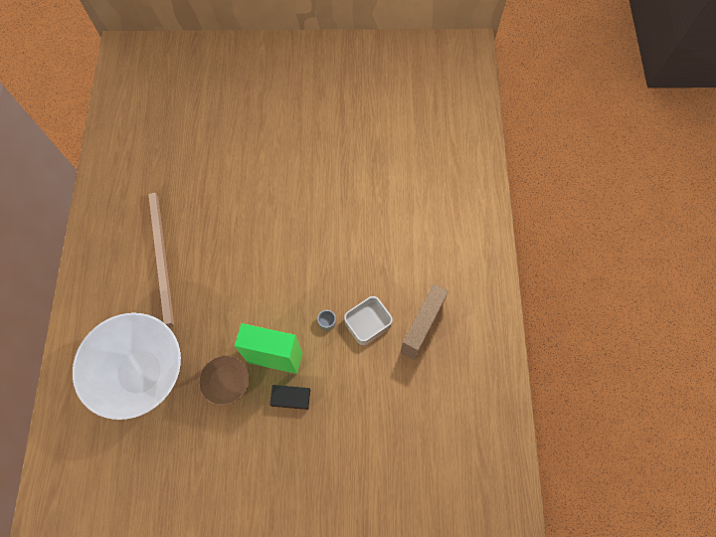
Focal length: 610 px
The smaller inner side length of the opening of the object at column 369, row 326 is 55 millimeters.
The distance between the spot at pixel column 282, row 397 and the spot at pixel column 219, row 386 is 113 millimeters.
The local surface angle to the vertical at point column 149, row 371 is 90 degrees.
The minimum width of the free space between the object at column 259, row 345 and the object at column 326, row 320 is 52 millimeters.
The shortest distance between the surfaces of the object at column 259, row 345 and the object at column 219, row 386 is 6 millimeters.
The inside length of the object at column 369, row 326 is 64 millimeters.
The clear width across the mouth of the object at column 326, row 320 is 27 millimeters.
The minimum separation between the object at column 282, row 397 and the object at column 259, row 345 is 24 millimeters.
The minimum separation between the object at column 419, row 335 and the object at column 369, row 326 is 34 millimeters.
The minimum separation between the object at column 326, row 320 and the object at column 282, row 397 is 104 millimeters.
